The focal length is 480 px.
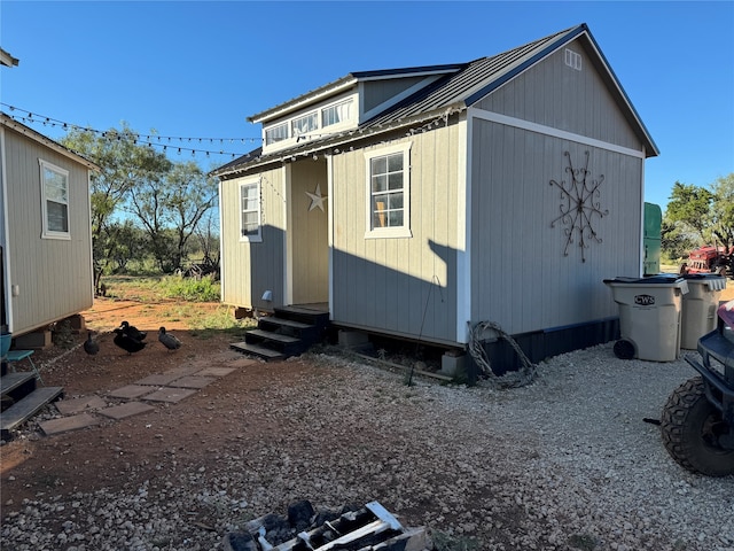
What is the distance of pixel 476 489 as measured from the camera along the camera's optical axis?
3025 mm

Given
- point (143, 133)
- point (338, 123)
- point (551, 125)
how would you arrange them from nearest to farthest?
point (551, 125)
point (338, 123)
point (143, 133)

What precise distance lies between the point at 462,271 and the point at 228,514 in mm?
3670

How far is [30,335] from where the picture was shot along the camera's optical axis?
720 cm

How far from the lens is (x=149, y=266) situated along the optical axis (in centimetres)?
2162

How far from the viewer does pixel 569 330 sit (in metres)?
6.96

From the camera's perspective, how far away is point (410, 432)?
402 cm

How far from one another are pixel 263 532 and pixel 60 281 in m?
7.26

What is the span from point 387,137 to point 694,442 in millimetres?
4792

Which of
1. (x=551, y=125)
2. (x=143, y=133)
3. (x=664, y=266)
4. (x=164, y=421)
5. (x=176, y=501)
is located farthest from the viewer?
(x=664, y=266)

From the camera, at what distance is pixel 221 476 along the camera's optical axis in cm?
316

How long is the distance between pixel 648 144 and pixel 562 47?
9.29 feet

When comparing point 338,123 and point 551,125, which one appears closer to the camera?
point 551,125

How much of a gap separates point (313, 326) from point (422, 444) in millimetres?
3720

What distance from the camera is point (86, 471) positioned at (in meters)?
3.23

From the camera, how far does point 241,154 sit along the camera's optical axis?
11469 millimetres

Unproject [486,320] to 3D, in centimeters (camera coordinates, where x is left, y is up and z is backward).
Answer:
(-144, -54, -575)

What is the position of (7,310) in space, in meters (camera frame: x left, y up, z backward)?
(4.54, -0.44, -6.05)

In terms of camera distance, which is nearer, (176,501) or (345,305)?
(176,501)

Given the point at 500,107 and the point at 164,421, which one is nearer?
the point at 164,421

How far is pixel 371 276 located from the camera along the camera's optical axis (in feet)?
22.1

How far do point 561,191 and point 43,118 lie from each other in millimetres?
9287

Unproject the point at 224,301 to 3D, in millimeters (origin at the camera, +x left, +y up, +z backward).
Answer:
(3016, -545, -10109)
